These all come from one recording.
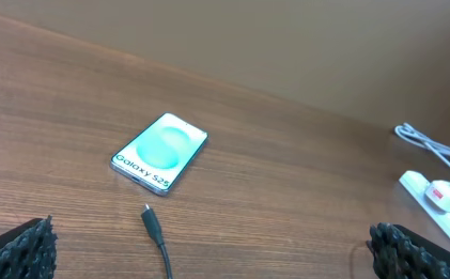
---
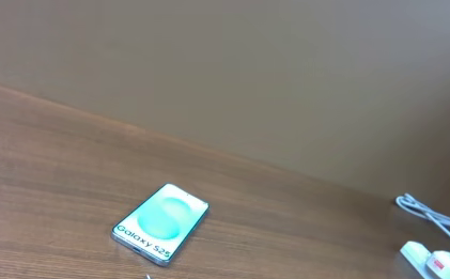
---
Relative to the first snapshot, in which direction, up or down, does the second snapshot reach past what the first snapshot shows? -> Up
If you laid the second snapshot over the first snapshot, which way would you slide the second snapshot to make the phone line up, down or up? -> Up
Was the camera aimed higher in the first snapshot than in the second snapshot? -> No
